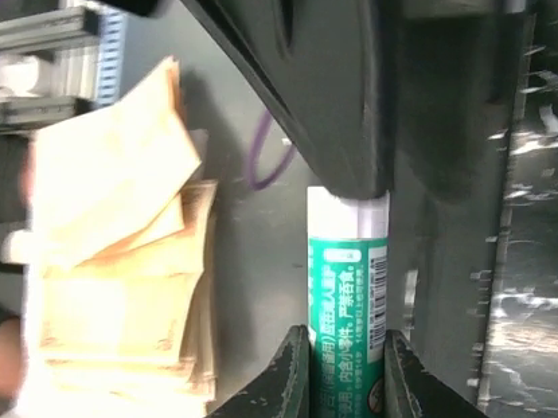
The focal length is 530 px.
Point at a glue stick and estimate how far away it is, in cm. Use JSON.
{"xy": [346, 227], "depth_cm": 12.0}
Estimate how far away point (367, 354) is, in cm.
12.6
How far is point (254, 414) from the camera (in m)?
0.087
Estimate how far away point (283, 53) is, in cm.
11.1
